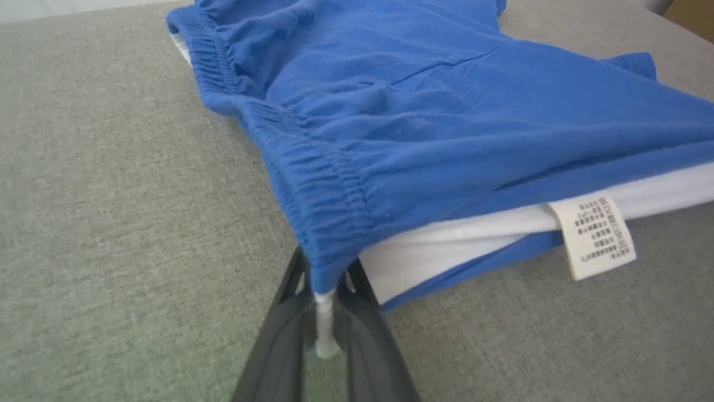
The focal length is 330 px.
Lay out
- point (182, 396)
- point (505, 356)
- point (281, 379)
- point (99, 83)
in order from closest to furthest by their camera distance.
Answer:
1. point (281, 379)
2. point (182, 396)
3. point (505, 356)
4. point (99, 83)

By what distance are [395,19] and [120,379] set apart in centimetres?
27.6

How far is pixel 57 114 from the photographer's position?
0.566 ft

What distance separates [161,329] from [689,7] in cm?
123.6

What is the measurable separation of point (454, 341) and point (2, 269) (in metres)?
0.182

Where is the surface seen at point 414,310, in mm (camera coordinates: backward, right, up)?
(-136, 23, -44)

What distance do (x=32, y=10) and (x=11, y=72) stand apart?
26.7 centimetres

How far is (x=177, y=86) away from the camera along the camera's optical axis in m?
0.198

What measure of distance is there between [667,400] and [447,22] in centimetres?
25.7

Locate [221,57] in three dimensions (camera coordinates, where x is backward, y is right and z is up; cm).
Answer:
(-17.6, -7.4, 7.9)

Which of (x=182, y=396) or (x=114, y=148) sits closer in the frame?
(x=182, y=396)

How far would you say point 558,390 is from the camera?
131 millimetres

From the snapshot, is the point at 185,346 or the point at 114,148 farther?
the point at 114,148

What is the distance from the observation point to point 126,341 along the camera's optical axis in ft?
0.373

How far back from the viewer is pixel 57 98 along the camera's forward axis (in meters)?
0.182

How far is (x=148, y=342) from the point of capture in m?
0.115

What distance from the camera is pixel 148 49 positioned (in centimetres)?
22.3

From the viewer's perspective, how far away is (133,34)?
0.769 feet

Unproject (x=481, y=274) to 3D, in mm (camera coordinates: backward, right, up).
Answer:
(-150, 54, -32)

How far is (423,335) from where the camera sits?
0.432 feet

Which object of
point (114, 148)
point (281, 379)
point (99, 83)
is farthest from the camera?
point (99, 83)

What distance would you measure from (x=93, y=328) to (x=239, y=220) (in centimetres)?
6.7

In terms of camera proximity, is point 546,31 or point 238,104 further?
point 546,31
